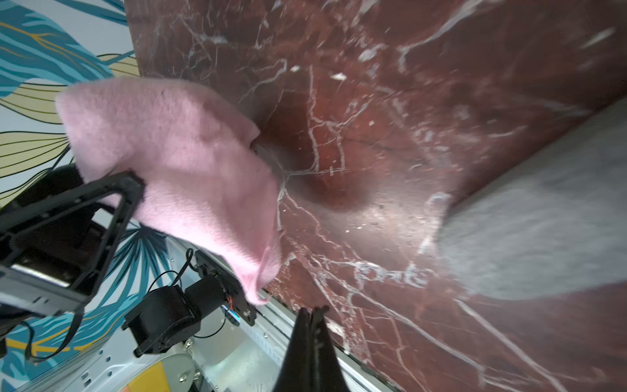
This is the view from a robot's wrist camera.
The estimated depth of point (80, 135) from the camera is 14.8cm.
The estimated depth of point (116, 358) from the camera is 33.0cm.
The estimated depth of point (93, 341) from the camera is 57.6cm.
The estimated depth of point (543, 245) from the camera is 10.9cm.
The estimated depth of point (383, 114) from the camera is 17.6cm.
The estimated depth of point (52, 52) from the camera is 40.7cm.
